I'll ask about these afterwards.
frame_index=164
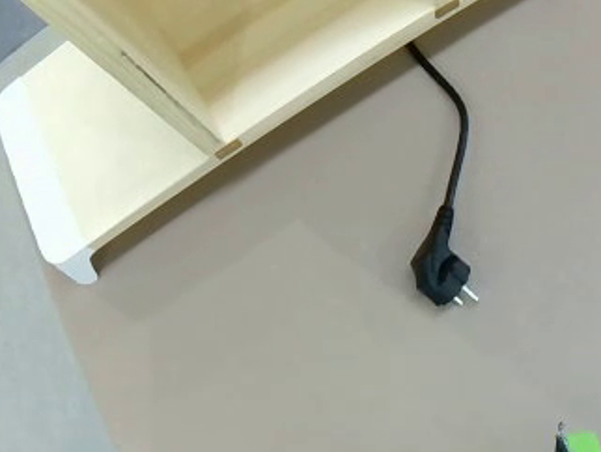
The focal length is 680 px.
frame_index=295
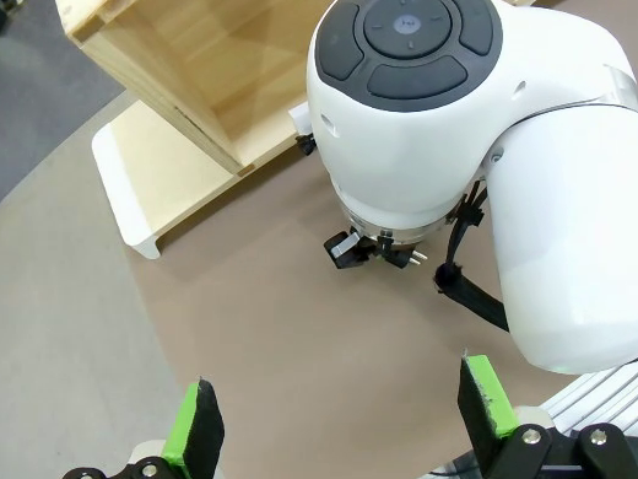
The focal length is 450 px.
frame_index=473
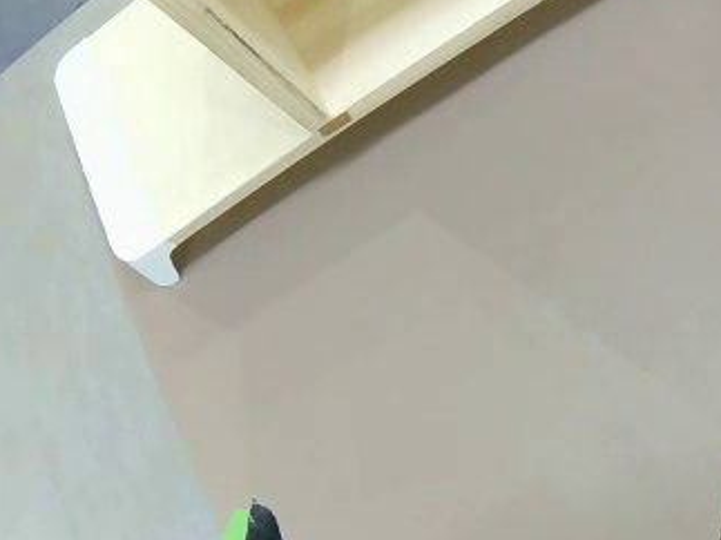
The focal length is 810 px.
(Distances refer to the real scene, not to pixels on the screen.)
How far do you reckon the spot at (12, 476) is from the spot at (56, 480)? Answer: That's roughly 134 mm.
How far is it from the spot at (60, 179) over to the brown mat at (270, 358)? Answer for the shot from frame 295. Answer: About 1614 mm, straight-line.
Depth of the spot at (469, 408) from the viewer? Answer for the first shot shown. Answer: Estimated at 465 mm.
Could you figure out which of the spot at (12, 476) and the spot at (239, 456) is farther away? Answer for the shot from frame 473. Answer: I'd go with the spot at (12, 476).
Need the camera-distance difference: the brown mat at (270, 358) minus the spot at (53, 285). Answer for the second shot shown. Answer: Depth difference is -1060 mm.
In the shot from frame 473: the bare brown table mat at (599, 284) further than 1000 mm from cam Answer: No
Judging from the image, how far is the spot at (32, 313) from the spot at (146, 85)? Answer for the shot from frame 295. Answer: About 1701 mm.
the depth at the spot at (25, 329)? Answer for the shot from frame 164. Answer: That's 1522 mm.
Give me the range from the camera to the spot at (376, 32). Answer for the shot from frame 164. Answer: The depth is 476 mm.
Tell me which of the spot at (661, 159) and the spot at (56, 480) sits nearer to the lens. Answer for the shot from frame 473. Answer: The spot at (661, 159) is nearer.
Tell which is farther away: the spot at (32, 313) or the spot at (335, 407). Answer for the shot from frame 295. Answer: Probably the spot at (32, 313).
